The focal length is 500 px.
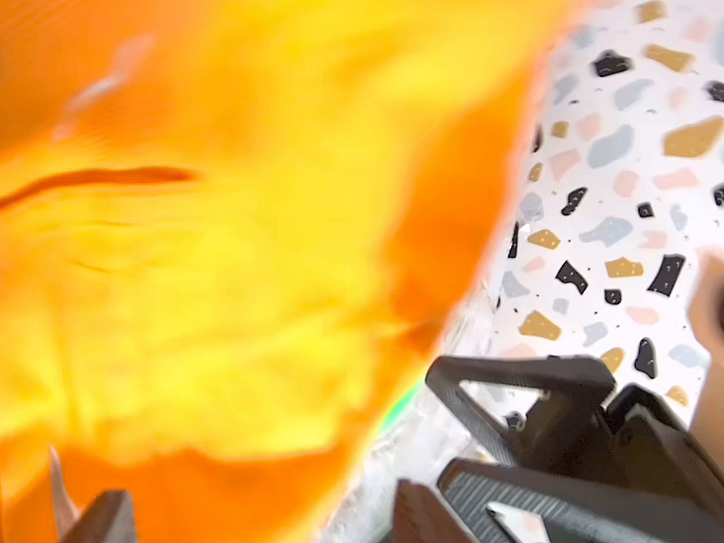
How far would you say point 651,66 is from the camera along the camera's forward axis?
0.68 metres

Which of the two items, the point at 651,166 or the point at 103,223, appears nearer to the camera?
the point at 103,223

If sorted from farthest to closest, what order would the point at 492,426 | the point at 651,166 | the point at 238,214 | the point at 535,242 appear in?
the point at 535,242
the point at 651,166
the point at 492,426
the point at 238,214

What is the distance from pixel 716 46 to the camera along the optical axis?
646mm

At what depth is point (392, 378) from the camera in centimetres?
22.3

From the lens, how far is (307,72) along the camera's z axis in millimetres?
135

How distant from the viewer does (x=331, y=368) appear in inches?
7.98

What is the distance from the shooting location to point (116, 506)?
0.08 m

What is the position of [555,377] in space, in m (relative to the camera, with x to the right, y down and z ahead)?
(0.080, 0.041, 0.239)

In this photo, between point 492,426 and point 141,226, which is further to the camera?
point 492,426

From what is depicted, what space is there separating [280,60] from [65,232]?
0.07 metres

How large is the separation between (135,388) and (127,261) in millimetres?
40

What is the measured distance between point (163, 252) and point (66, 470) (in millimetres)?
67

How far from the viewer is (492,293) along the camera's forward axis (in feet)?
2.49

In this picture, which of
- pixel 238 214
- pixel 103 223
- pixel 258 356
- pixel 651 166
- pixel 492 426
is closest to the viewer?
pixel 103 223

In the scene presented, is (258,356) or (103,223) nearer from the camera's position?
(103,223)

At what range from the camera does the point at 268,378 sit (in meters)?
0.18

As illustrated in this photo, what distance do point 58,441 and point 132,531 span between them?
0.224 feet

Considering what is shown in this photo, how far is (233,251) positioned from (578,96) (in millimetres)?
701

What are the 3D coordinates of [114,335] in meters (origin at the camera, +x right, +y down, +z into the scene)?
(-0.072, 0.018, 0.135)

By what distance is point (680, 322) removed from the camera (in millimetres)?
732

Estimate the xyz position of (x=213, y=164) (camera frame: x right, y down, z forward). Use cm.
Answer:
(-4.1, -2.7, 12.9)

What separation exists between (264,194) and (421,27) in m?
0.07
